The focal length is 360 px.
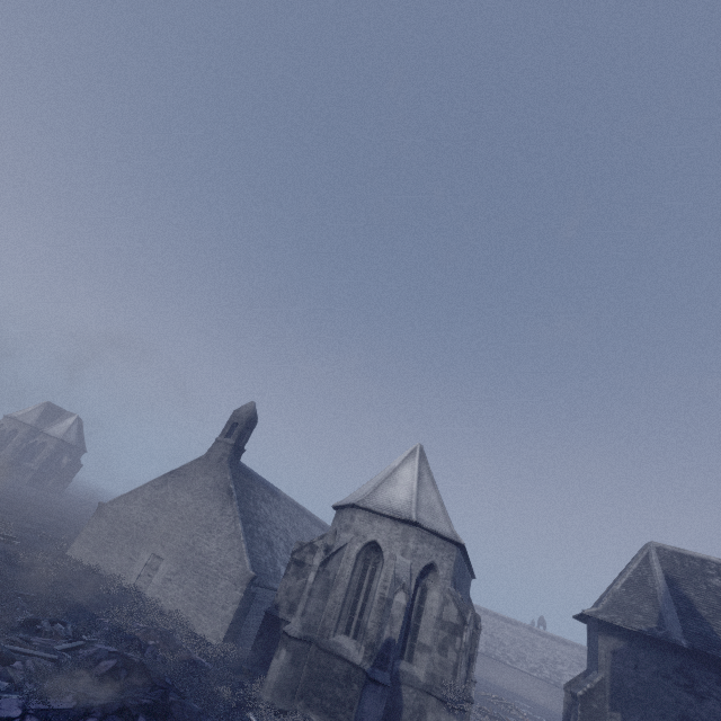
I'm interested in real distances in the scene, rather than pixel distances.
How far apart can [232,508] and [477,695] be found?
3333cm

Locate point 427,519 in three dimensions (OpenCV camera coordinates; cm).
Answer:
(302, 717, 1622)

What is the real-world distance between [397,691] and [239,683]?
6.25m

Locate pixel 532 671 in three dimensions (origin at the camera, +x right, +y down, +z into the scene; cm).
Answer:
(2495, 4523, 5234)

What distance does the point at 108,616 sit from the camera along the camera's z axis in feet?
49.7

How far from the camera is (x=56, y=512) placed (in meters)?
40.4

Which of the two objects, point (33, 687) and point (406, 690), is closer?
point (33, 687)

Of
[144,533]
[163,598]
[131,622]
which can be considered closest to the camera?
[131,622]

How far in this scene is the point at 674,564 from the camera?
18062 millimetres

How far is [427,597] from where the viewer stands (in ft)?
50.0

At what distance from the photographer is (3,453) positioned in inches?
2176

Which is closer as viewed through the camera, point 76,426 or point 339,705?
point 339,705

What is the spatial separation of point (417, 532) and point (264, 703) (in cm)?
773

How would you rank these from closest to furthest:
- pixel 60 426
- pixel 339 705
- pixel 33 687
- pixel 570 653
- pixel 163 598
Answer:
pixel 33 687, pixel 339 705, pixel 163 598, pixel 570 653, pixel 60 426

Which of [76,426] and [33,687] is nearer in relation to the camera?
[33,687]

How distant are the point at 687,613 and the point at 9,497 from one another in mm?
54182

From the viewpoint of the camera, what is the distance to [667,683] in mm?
14391

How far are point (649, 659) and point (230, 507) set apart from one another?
21.6 m

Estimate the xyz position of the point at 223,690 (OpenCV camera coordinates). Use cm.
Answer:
(-482, 1161, 1270)

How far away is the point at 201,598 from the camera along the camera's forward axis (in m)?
19.2

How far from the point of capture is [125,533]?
23.2m

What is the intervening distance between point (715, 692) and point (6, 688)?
22693mm

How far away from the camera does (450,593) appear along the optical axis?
1523cm
